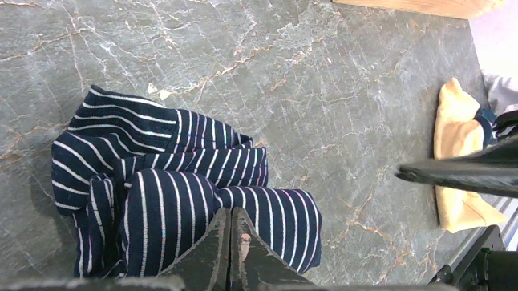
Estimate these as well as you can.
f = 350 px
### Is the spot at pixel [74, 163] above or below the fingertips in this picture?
above

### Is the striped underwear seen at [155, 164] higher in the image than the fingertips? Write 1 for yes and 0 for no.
1

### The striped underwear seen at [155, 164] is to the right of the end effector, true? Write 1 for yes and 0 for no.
0

